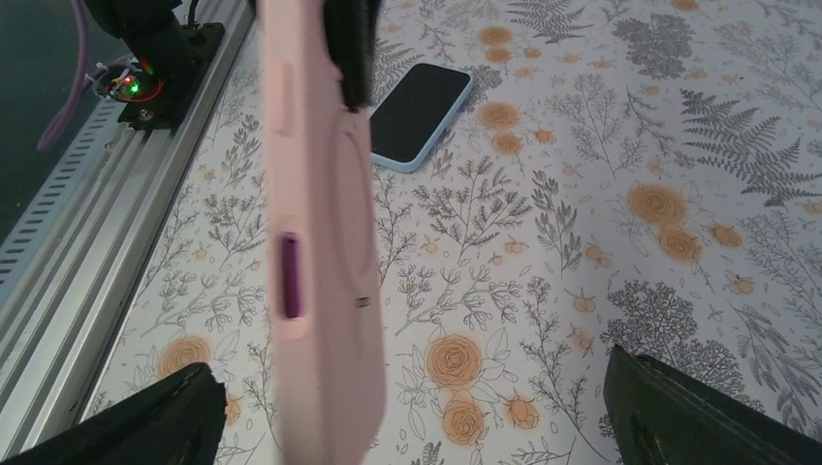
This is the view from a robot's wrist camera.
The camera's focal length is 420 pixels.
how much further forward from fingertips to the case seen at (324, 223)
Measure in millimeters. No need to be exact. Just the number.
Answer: 18
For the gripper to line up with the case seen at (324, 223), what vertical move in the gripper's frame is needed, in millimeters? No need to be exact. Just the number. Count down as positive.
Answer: -32
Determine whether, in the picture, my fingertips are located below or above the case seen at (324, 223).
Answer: below
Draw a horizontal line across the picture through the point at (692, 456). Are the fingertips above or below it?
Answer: above
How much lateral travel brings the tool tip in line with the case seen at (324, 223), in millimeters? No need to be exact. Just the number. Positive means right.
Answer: -23
